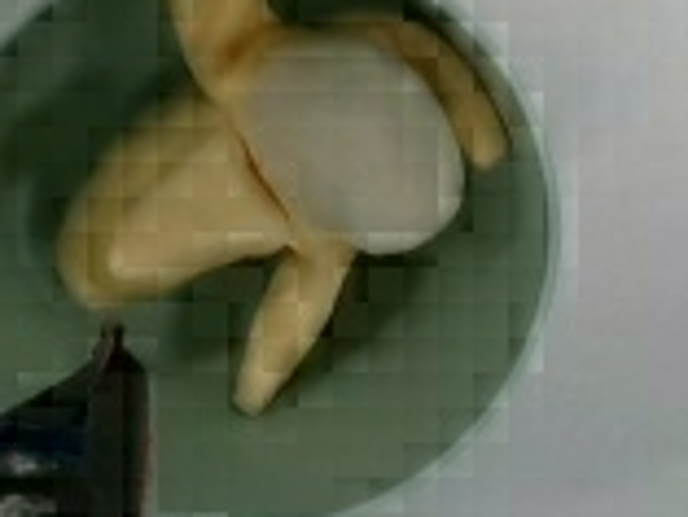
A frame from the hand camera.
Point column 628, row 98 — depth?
about 342 millimeters
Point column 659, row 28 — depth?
about 343 millimeters
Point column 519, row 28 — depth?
about 341 millimeters
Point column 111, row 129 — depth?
about 326 millimeters
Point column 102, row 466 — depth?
about 126 millimeters
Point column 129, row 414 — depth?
about 147 millimeters
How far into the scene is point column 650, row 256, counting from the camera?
about 340 millimeters
